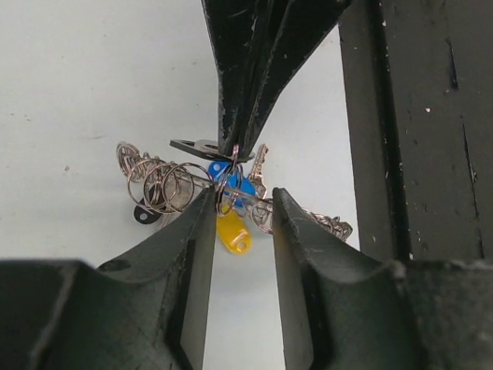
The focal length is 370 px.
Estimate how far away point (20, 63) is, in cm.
32.7
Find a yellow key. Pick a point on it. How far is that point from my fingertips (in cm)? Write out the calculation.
Where the fingertips would meet: pixel (243, 192), depth ≈ 14.9 cm
Yellow key: pixel (235, 236), depth ≈ 29.7 cm
Ahead = object depth - fingertip depth = 29.7 - 14.9 = 14.8 cm
Right of the fingertips ≈ -0.8 cm
Down from the fingertips ≈ 5.4 cm
Distance = √(ahead² + right² + down²) = √(14.8² + (-0.8)² + 5.4²) = 15.8 cm
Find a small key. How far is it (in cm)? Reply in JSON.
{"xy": [256, 176], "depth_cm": 31.1}
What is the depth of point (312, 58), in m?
0.334
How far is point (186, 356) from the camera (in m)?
0.077
